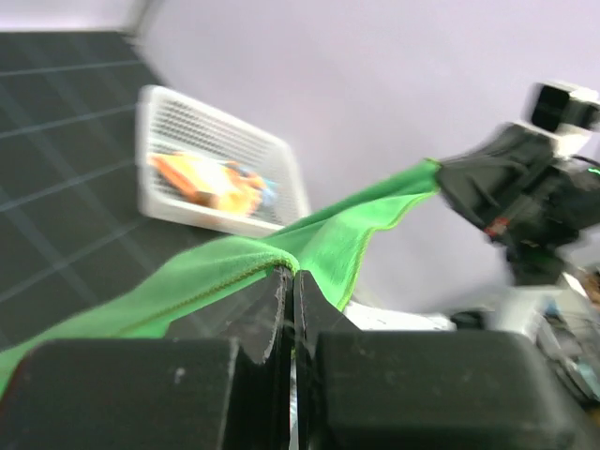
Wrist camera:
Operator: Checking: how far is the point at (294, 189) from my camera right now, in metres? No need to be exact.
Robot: approx. 0.82 m
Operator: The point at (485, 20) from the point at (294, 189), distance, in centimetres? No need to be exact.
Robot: approx. 47 cm
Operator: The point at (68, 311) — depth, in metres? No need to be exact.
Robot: approx. 0.49 m
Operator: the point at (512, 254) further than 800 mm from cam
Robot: no
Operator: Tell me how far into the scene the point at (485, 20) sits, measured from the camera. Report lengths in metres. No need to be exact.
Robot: approx. 0.63 m
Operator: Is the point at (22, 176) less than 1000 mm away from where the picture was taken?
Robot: yes
